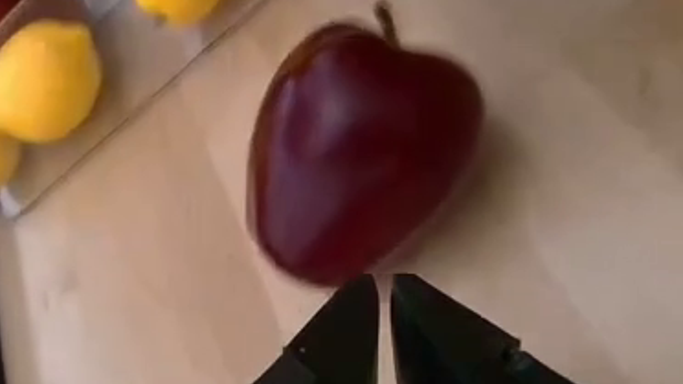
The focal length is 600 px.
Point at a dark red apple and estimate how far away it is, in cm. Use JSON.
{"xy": [373, 109], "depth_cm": 16.4}
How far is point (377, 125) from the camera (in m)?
0.163
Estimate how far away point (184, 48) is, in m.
0.306
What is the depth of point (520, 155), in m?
0.202
